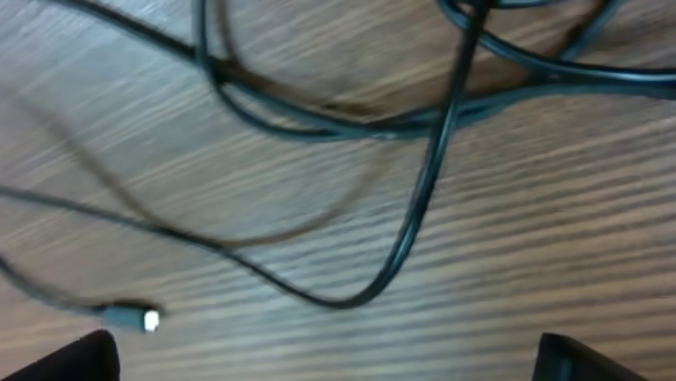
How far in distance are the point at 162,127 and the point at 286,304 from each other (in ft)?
0.283

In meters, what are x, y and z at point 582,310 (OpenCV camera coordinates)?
(0.082, 0.040, 0.146)

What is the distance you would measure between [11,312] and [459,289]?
0.831 ft

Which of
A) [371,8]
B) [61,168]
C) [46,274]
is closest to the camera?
[371,8]

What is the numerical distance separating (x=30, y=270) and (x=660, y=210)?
0.274 m

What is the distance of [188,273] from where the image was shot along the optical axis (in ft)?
0.630

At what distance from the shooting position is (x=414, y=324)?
0.169 meters

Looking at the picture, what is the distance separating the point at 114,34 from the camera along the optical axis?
0.148m

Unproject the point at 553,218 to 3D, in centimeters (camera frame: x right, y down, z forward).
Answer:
(6.6, 0.9, 13.5)

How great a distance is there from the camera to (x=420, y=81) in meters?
0.127

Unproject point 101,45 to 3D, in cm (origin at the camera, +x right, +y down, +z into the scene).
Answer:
(-8.2, -5.0, 15.1)

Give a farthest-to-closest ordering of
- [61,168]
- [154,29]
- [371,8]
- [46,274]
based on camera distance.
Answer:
[46,274]
[61,168]
[154,29]
[371,8]

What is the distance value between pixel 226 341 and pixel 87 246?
0.079 metres

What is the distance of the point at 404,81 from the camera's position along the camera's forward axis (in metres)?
0.128

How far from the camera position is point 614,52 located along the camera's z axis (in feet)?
0.363

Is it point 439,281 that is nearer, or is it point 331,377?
point 439,281

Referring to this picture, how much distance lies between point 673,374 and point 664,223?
6.1cm

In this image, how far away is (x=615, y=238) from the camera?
132 mm

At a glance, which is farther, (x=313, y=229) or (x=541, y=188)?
(x=313, y=229)

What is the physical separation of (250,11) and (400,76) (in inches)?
1.93

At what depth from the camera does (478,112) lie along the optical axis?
0.125 m

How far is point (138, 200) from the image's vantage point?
0.591 feet

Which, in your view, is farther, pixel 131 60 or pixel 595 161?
pixel 131 60
